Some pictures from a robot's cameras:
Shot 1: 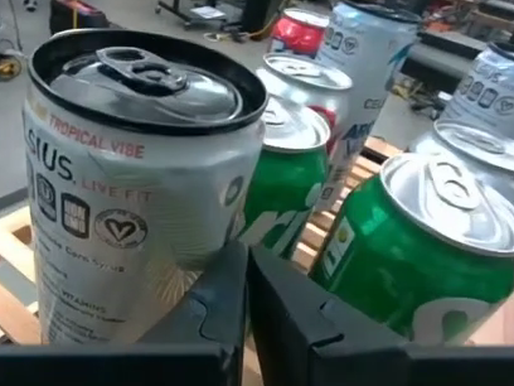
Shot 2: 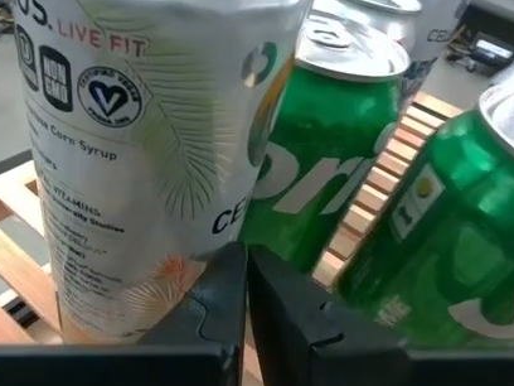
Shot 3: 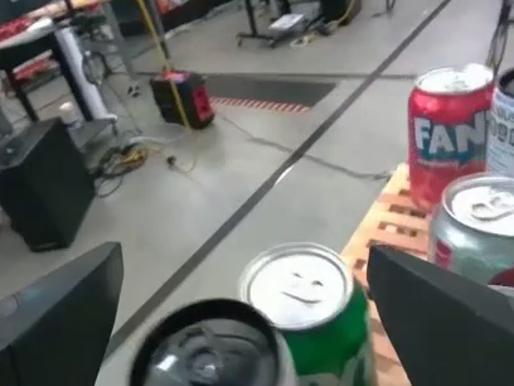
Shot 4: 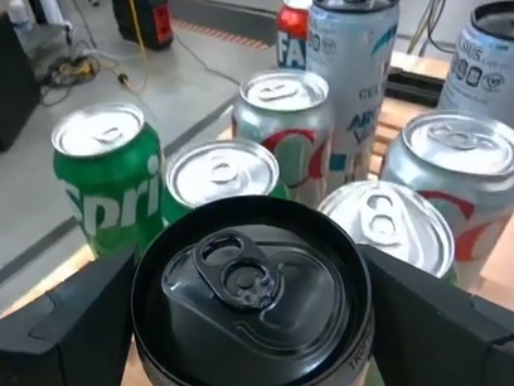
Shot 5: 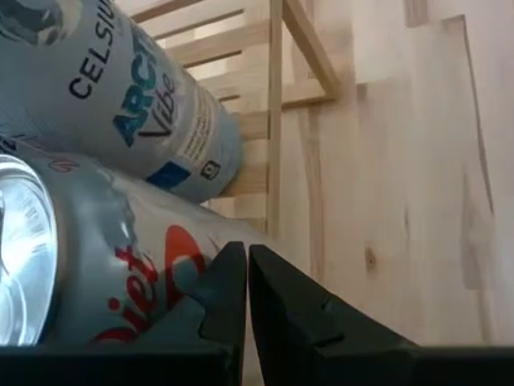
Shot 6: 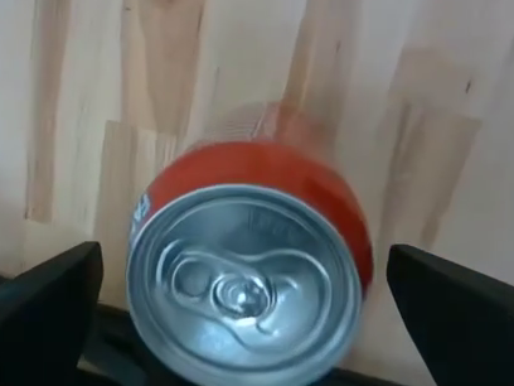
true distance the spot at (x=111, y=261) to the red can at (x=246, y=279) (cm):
16
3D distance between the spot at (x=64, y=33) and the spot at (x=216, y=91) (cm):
8
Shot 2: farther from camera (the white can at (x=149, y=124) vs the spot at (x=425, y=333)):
spot at (x=425, y=333)
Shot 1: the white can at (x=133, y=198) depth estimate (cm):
9
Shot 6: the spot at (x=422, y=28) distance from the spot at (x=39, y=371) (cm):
19
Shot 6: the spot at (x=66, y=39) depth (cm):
19
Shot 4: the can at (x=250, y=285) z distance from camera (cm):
9
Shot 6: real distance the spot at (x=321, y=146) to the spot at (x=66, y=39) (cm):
13
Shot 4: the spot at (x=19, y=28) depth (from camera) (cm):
290
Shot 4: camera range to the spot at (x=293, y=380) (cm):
8
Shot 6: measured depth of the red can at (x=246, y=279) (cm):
9
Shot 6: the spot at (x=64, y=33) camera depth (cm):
19
